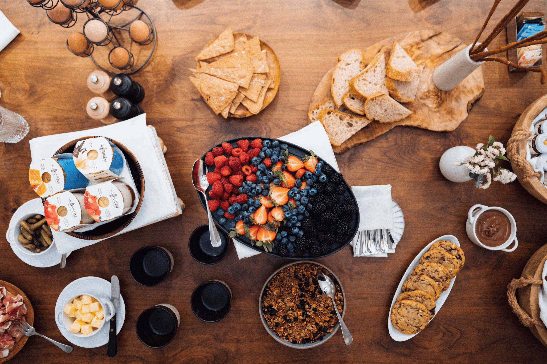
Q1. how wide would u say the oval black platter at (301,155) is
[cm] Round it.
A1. About 24 cm.

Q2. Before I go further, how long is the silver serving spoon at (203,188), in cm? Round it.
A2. About 19 cm.

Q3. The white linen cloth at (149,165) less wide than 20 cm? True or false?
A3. False.

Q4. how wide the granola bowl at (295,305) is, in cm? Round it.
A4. About 20 cm.

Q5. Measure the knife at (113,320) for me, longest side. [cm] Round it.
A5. About 19 cm.

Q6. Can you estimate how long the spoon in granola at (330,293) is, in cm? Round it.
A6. About 18 cm.

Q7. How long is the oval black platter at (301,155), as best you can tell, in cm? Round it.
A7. About 37 cm.

